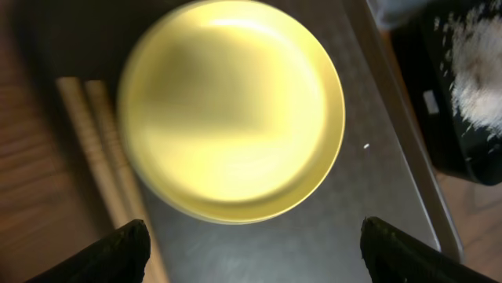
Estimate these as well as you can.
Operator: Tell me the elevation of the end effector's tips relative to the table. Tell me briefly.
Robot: I'd estimate 132 mm.
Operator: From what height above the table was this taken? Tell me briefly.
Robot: The camera is at 226 mm.
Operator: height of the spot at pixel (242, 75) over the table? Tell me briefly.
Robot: Its height is 0 mm.
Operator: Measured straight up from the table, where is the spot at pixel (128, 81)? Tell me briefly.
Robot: It's 15 mm up.
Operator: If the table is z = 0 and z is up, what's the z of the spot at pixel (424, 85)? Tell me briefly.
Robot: It's 22 mm up.
